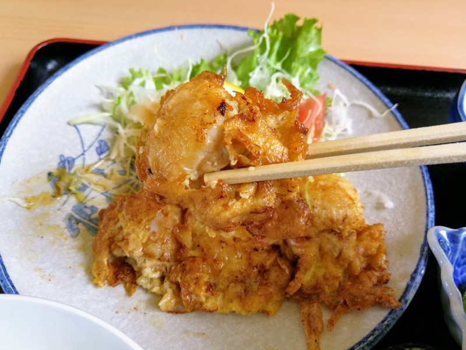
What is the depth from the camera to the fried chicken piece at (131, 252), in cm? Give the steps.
Edges: (117, 196), (182, 310)
Actual span across the view ≈ 6.1 cm
Span in the image = √((182 − 117)² + (310 − 196)²) = 131 px
Focal length ≈ 360 px
Distance from the camera = focal length × actual span / span in the image = 360 × 6.1 / 131 = 16.8 cm
